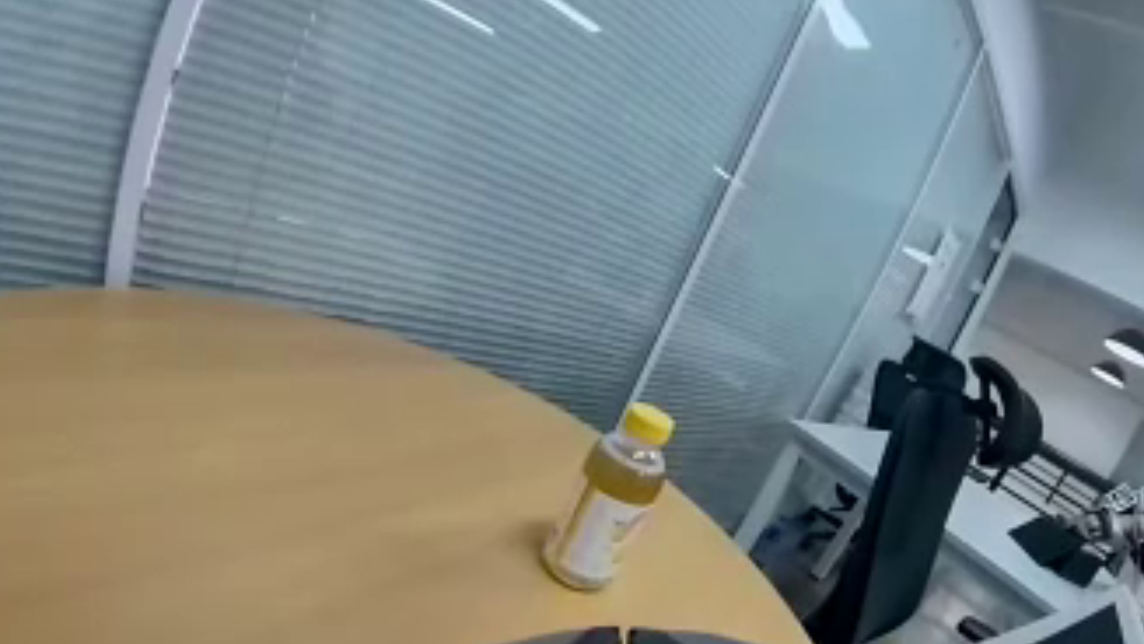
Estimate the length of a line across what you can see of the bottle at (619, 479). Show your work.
Physical span ≈ 17.0 cm
Edge pixels: (569, 582), (656, 407)
Span in pixels = √((656 - 569)² + (582 - 407)²) = 195 px
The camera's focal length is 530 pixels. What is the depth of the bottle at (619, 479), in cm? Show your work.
Depth = focal length × physical span / span in pixels = 530 × 17.0 / 195 = 46.2 cm
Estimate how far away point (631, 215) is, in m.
1.085
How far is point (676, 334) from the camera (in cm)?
136.3
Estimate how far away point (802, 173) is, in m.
1.366
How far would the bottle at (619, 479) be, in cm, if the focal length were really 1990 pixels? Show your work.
Depth = focal length × physical span / span in pixels = 1990 × 17.0 / 195 = 173.5 cm
